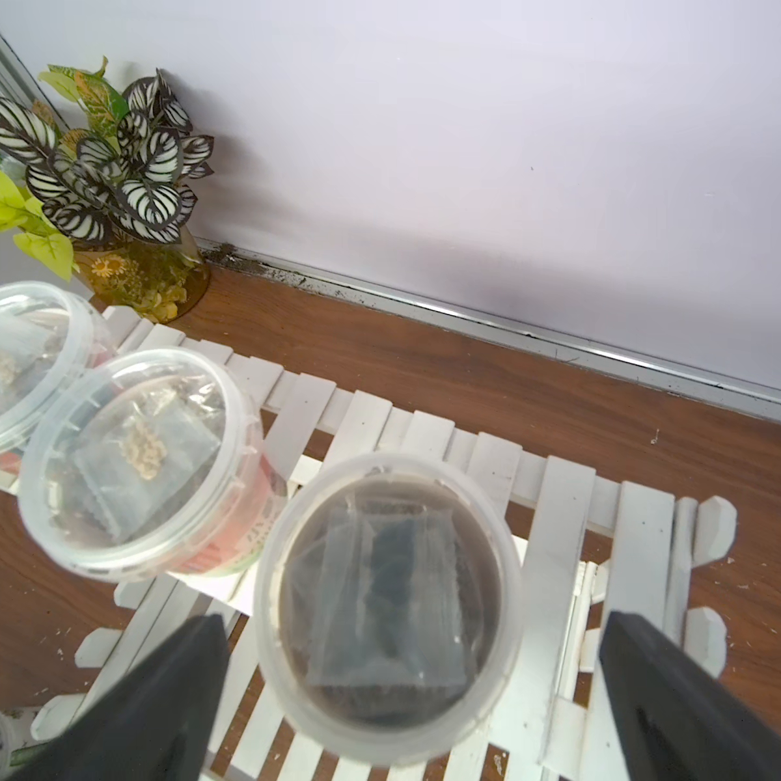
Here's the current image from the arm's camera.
fingertips to the lid at (131, 453), forward component along the gripper's pointing direction only?
[1] 5 centimeters
[2] 3 centimeters
[1]
How do I reposition the tool tip sideways and up or down so it's aimed at the lid at (131, 453)?
[1] right: 9 centimeters and up: 1 centimeter
[2] left: 9 centimeters and up: 1 centimeter
[2]
